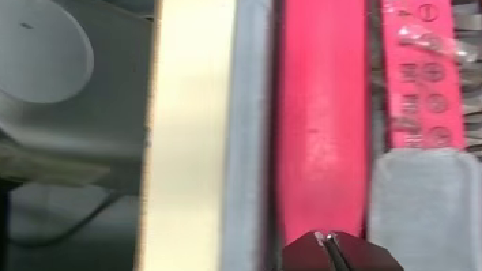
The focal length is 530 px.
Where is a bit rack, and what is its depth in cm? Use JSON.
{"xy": [422, 53], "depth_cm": 11.8}
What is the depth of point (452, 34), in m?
0.119
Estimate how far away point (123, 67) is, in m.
0.246
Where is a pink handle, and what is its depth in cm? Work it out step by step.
Location: (319, 93)
Opposite edges: (277, 102), (368, 102)
Size in the image = 368 - 277 = 91 px
Physical size ~ 2.0 cm
Depth = focal length * physical size / size in the image = 530 * 2.0 / 91 = 11.6 cm
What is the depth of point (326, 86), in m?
0.111
